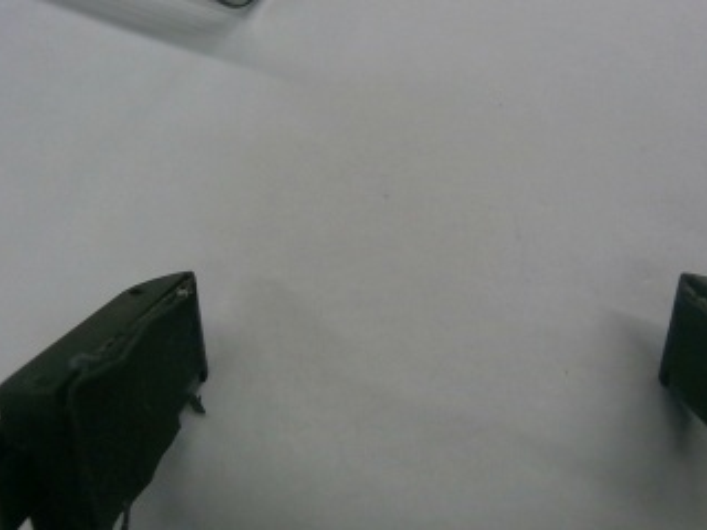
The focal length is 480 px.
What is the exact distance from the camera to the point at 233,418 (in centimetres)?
9.8

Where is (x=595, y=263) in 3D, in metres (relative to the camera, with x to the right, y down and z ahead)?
(0.057, 0.000, 0.108)

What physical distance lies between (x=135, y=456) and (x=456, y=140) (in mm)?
99

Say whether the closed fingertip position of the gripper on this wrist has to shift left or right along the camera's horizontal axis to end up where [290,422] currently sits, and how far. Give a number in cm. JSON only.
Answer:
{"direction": "left", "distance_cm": 3.0}

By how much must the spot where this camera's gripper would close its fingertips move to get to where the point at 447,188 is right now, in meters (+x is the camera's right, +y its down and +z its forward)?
(0.006, -0.027, 0.006)

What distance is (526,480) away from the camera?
9.2 centimetres

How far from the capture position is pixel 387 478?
94 mm

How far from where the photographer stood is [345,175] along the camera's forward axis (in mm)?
120

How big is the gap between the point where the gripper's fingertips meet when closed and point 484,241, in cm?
2.0

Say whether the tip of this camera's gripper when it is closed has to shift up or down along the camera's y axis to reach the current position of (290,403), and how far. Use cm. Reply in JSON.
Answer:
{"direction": "down", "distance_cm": 2.0}

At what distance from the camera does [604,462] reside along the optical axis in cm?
9.2

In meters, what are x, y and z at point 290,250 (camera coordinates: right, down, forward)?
(-0.014, -0.003, 0.112)

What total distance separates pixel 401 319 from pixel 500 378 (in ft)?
0.081

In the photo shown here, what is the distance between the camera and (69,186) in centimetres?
12.4

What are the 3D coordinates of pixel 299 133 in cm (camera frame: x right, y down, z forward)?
(-1.4, -3.4, 12.7)

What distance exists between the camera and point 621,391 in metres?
0.097

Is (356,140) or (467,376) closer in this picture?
(467,376)

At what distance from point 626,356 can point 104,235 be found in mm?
122

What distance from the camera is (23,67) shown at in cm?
14.3

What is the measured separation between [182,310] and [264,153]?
0.056 meters

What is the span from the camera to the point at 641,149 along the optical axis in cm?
11.9

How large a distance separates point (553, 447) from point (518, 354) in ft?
0.064

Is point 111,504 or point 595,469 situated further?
point 595,469

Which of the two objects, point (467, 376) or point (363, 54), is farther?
point (363, 54)

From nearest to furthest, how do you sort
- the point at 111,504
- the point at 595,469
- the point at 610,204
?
1. the point at 111,504
2. the point at 595,469
3. the point at 610,204

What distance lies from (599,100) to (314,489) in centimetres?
12.1

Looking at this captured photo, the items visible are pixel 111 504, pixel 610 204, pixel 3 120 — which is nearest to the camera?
pixel 111 504
